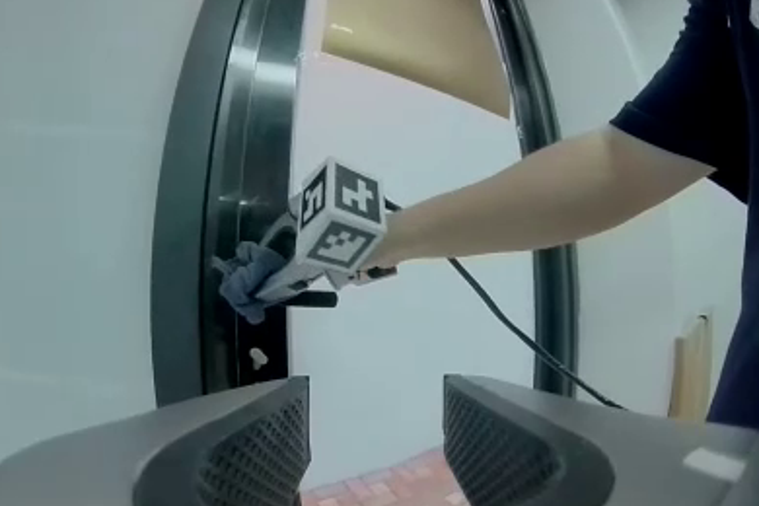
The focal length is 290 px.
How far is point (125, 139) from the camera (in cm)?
33.8
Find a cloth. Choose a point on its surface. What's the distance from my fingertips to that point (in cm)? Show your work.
Where the fingertips would meet: at (391, 379), depth ≈ 11.0 cm
Cloth: at (253, 265), depth ≈ 33.1 cm
Forward = object depth - fingertip depth = 33.1 - 11.0 = 22.1 cm
Right of the fingertips ≈ -14.5 cm
Down from the fingertips ≈ -2.9 cm
Distance = √(forward² + right² + down²) = √(22.1² + (-14.5)² + (-2.9)²) = 26.6 cm
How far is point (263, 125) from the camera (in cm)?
42.8
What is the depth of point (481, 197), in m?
0.272
